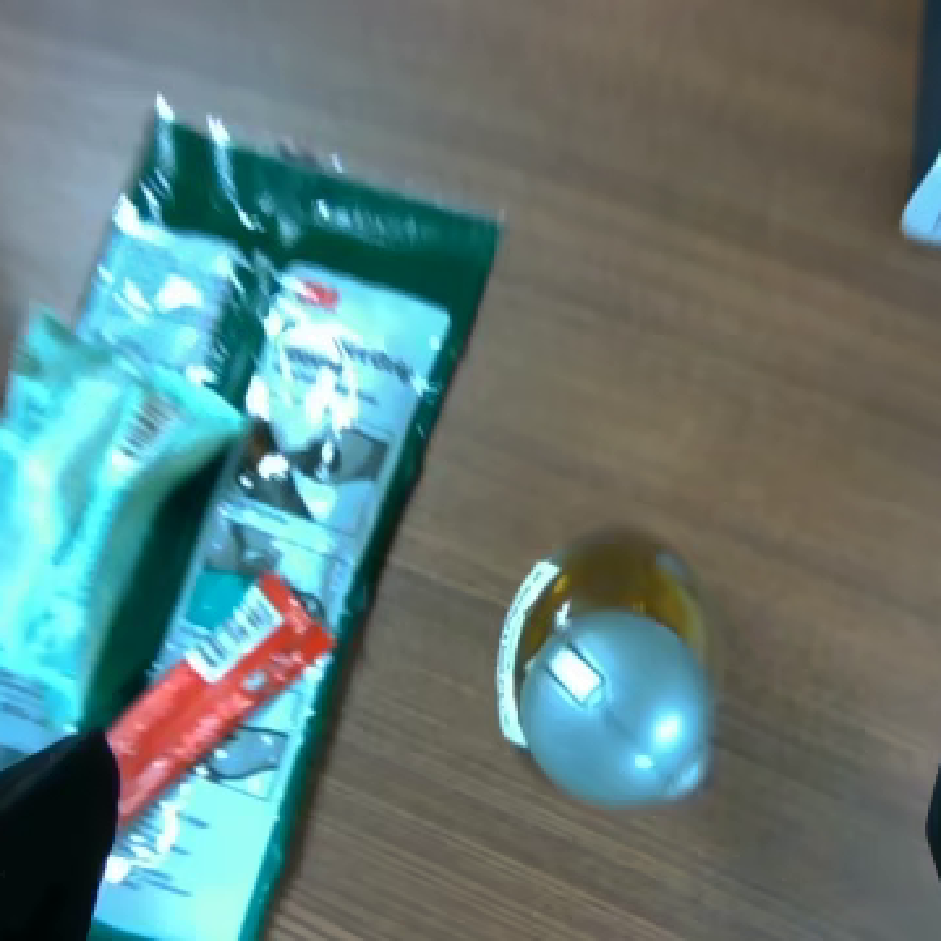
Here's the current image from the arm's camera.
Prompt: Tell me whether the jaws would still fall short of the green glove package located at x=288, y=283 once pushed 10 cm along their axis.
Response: yes

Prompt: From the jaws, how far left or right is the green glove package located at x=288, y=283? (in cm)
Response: About 9 cm to the left, I think.

